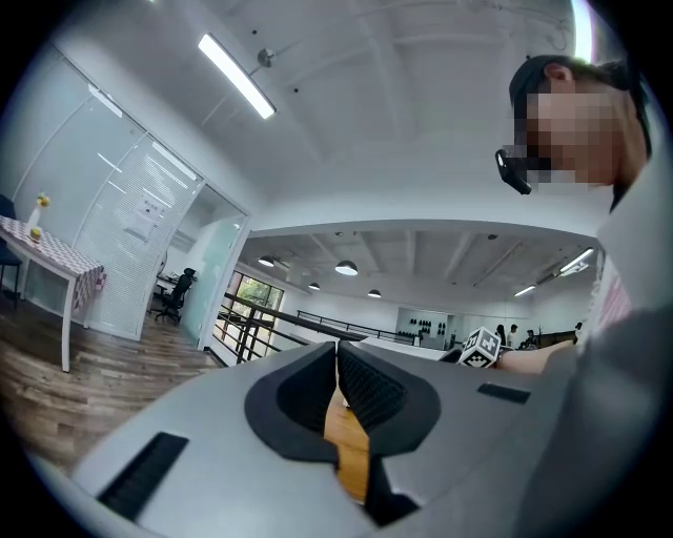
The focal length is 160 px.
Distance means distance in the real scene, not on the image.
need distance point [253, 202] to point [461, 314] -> 813 centimetres.
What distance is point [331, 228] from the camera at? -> 203 centimetres.
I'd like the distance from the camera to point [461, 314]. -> 553 centimetres.
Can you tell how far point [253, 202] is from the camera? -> 267 centimetres.
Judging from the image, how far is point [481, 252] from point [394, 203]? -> 437 centimetres.
